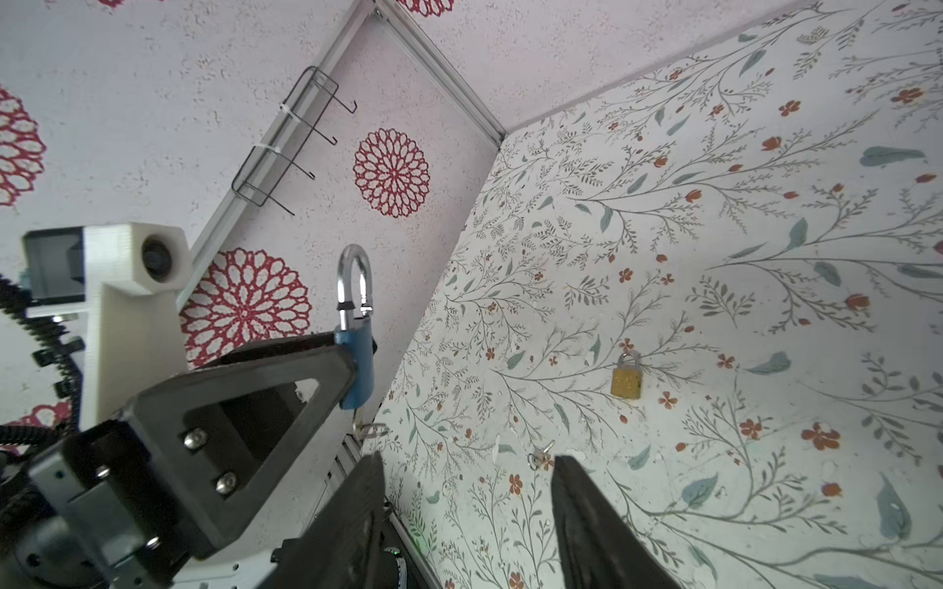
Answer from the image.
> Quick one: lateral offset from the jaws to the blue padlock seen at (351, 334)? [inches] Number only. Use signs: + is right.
-2.0
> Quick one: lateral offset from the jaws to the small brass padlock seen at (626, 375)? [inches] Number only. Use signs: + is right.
6.1
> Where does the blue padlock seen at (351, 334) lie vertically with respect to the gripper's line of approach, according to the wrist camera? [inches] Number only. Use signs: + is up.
0.1
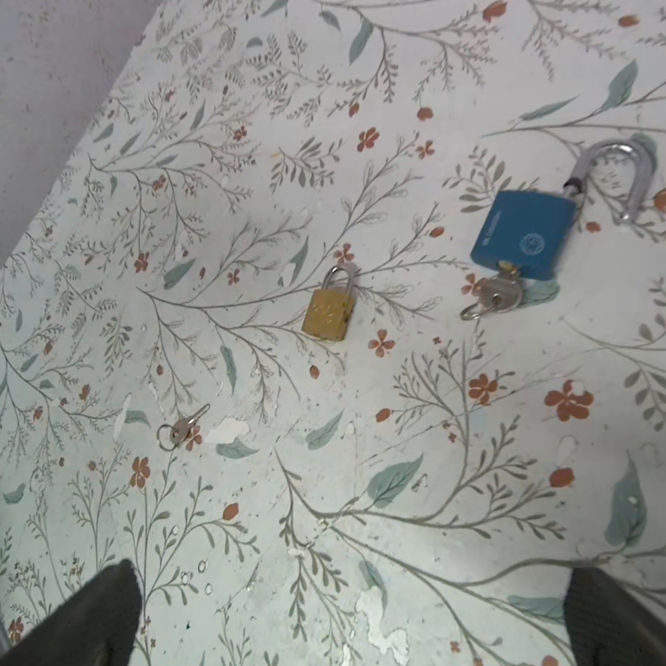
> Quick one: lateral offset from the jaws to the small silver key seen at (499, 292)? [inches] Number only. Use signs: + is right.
2.8
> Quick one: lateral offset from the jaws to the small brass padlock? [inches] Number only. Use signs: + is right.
-0.4
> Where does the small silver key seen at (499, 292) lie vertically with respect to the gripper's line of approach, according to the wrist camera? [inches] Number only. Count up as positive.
0.4
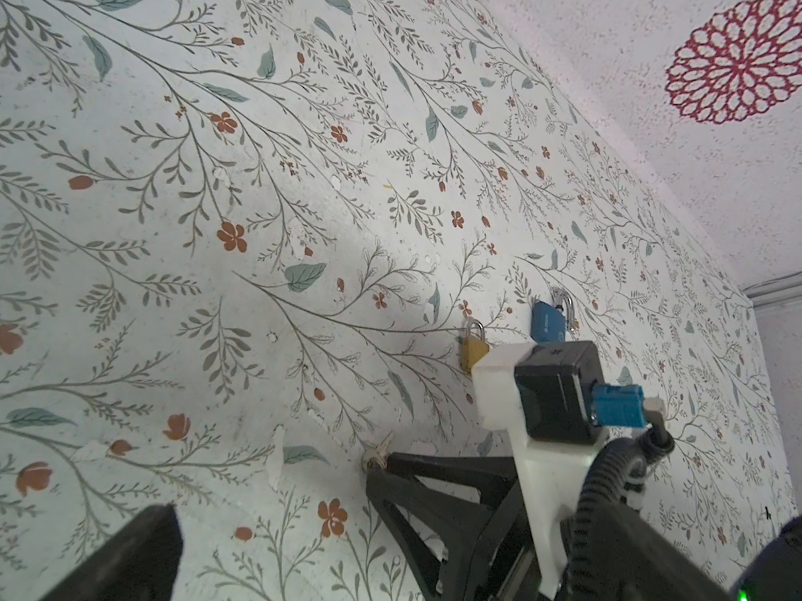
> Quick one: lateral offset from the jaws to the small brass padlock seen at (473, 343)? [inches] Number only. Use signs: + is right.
2.9
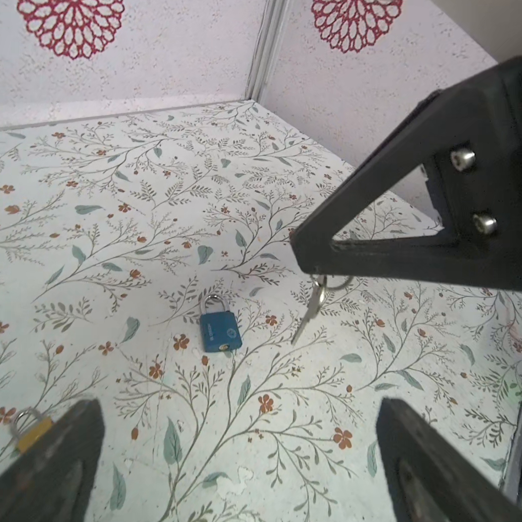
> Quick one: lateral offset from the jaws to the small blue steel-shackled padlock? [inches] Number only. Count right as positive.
-0.7
